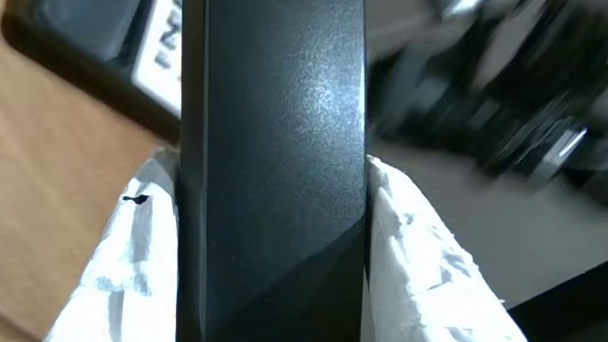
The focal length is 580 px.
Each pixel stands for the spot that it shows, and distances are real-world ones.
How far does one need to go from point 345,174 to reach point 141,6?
0.283 m

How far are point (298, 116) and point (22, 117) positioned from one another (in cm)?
24.7

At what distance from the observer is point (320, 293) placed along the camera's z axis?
0.094 meters

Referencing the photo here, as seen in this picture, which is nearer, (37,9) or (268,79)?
(268,79)

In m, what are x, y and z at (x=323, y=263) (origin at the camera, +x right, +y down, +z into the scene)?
(0.003, 0.015, 0.094)

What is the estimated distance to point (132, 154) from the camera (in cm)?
36.4

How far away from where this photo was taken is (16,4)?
0.284m

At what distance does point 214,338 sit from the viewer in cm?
8.9

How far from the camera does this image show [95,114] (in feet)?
1.113

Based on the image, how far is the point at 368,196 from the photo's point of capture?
0.097 meters

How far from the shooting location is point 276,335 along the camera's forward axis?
0.092 meters

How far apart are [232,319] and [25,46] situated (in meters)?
0.264

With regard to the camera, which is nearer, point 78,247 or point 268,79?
point 268,79

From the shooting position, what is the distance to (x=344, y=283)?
0.095m

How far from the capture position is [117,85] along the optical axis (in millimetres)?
331

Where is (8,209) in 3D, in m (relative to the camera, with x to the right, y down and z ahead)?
(-0.147, 0.019, 0.273)

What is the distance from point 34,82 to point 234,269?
0.260 meters

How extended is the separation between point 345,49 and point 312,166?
0.019m

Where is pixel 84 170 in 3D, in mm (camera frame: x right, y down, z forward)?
(-127, -1, 325)

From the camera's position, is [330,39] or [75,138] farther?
[75,138]

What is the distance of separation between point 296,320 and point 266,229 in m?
0.015
